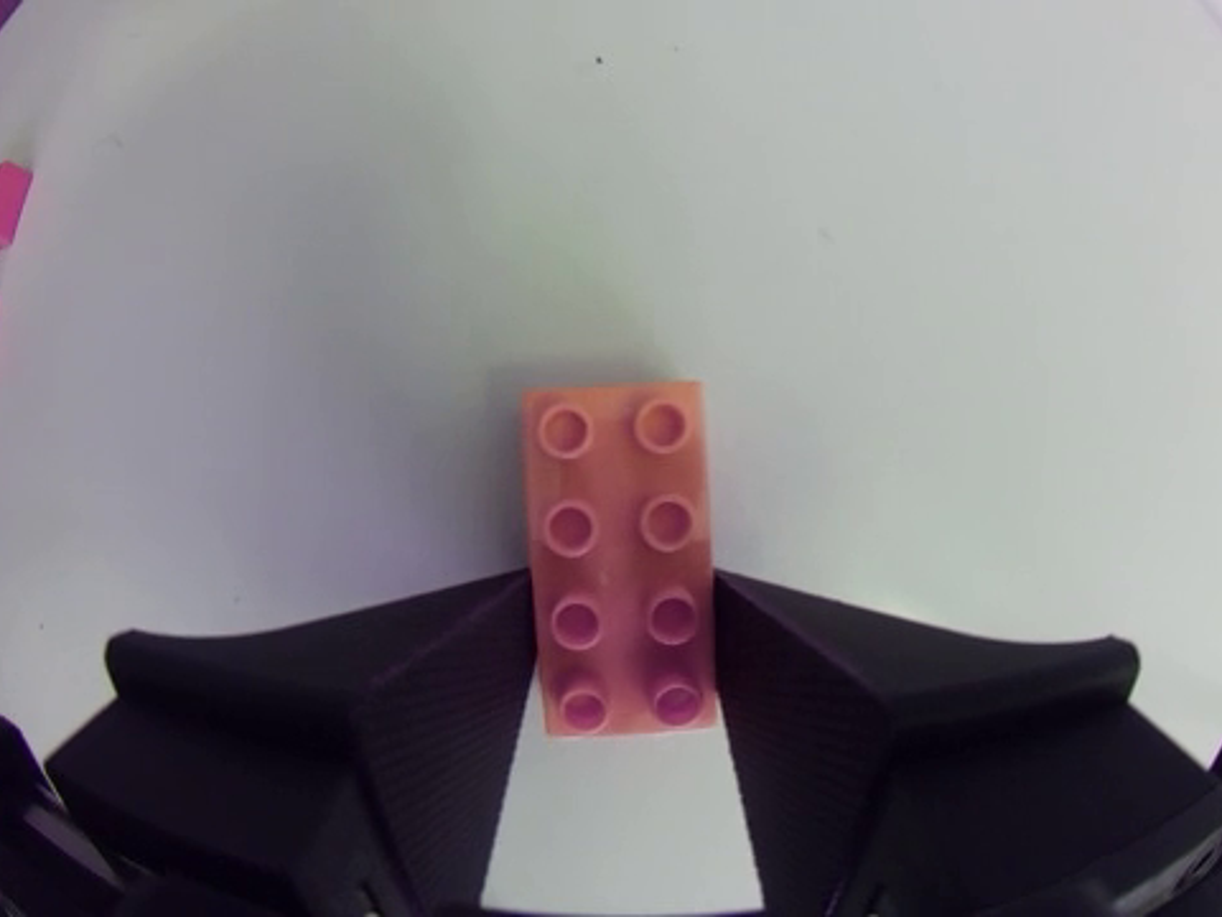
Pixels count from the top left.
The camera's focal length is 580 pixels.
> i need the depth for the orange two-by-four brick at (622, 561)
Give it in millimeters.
93
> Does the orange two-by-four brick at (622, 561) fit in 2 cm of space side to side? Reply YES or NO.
NO
